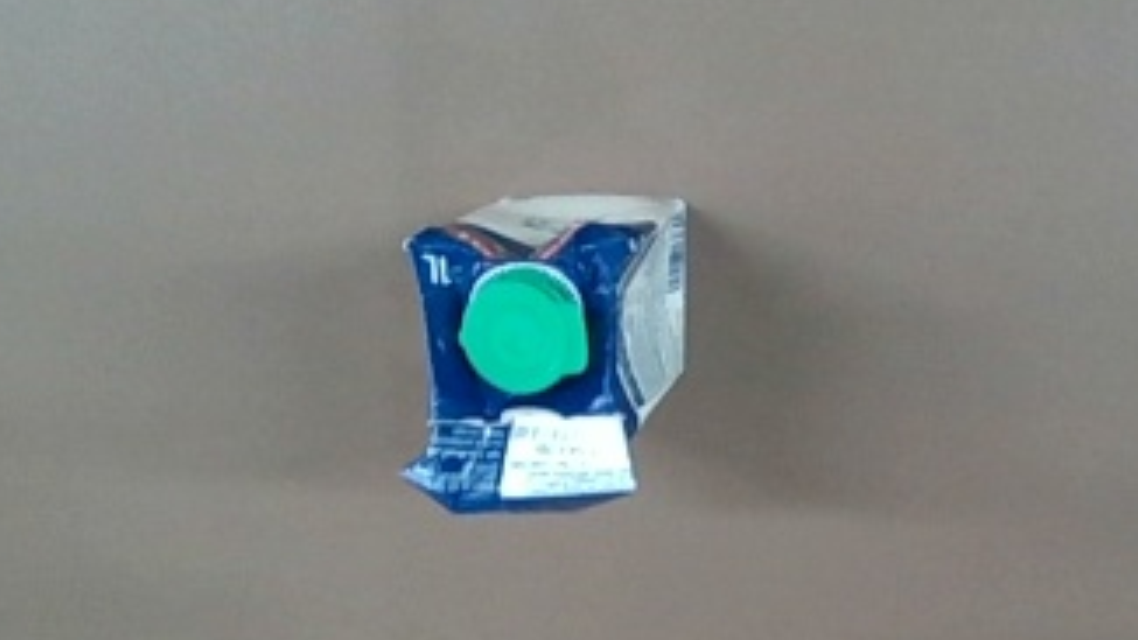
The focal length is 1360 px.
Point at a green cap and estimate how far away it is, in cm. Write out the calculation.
Pixel: (523, 333)
Endpoints: (494, 269), (552, 385)
Span in pixels = √((552 - 494)² + (385 - 269)²) = 130 px
Physical span ≈ 3.3 cm
Distance from the camera = focal length × physical span / span in pixels = 1360 × 3.3 / 130 = 34.5 cm
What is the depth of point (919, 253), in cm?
54.1
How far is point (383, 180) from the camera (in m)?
0.536
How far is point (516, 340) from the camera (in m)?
0.351
